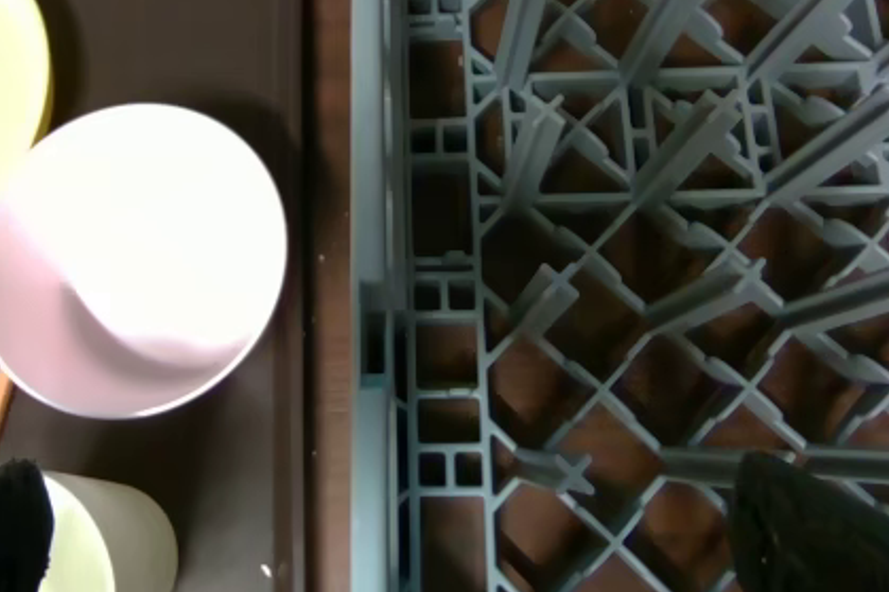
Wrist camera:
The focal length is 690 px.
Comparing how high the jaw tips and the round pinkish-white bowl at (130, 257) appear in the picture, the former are lower.
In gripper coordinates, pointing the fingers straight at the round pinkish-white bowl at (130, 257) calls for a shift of 0.107 meters left and 0.049 meters down.
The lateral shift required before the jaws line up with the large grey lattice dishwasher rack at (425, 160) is 0.019 meters right.
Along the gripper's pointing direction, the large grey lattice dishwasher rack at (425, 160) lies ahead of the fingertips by 0.209 meters.
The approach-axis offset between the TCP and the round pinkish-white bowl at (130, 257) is 0.198 meters.
